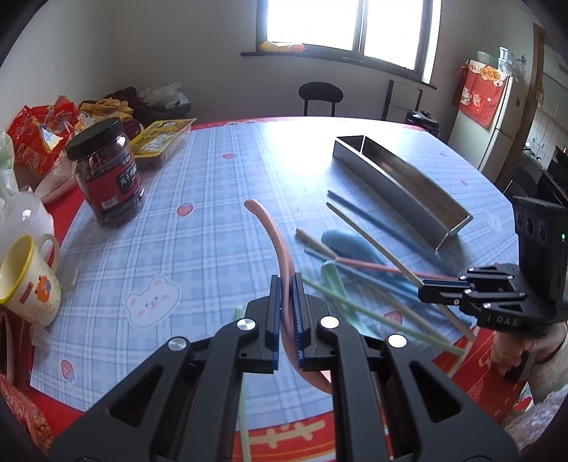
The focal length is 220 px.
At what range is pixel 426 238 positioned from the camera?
0.875 feet

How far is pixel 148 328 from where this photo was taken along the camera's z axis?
16.6cm

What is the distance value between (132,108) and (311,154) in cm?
87.0

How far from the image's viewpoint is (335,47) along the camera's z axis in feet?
3.529

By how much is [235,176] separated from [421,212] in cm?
28.9

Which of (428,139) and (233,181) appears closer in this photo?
(233,181)

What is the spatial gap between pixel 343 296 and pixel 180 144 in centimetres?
46.1

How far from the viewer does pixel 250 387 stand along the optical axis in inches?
5.62

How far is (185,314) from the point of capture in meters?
0.184

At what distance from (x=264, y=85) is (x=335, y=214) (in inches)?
44.60

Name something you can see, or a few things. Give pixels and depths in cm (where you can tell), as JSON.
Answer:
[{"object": "pink spoon", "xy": [275, 245]}, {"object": "dark-lidded jar", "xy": [108, 178], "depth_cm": 21.2}, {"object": "chair", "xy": [320, 96], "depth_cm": 104.1}, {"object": "yellow-rimmed mug", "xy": [25, 281]}, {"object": "food box", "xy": [162, 137], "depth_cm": 37.6}]

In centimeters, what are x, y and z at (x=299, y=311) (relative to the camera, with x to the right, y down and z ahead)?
(0.6, 3.6, 8.9)

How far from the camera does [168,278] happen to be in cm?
20.9

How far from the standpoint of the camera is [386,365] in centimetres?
6.0

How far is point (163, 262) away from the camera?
222 millimetres

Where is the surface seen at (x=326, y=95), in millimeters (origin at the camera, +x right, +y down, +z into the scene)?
(234, -730, 1034)

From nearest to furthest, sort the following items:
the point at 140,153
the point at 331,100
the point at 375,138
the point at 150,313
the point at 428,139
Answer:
the point at 150,313
the point at 140,153
the point at 375,138
the point at 428,139
the point at 331,100

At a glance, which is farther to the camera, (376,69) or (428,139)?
(376,69)
